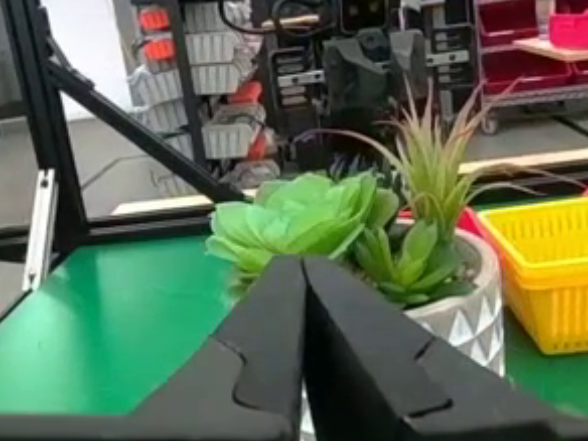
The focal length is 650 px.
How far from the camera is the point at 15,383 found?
0.51 meters

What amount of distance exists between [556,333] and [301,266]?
1.325ft

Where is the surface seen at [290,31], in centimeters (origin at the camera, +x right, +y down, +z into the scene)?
(-0.4, -17.3, 58.2)

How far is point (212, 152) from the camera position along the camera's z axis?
313.8 cm

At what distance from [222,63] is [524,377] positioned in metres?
2.74

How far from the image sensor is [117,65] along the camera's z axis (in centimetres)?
507.9

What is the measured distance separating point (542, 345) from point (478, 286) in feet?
0.66

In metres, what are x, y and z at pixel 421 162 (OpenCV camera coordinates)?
(0.060, -0.029, 0.317)

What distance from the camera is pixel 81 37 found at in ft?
16.30

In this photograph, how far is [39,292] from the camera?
67.3cm

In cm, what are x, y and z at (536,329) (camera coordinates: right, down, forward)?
(16.2, 7.2, 45.9)

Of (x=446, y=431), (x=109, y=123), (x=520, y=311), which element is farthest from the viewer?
(x=109, y=123)

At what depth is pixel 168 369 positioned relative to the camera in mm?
502

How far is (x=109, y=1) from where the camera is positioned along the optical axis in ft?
16.24

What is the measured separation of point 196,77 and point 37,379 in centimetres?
263.7

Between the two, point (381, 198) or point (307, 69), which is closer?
point (381, 198)

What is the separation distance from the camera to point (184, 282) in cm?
65.2

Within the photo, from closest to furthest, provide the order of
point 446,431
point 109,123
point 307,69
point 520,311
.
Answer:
point 446,431 → point 520,311 → point 307,69 → point 109,123

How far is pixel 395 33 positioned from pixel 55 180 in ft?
1.46

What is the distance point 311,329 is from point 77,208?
75.2 centimetres

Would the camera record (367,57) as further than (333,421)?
Yes

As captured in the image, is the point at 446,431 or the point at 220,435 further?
the point at 446,431

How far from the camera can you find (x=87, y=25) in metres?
4.96
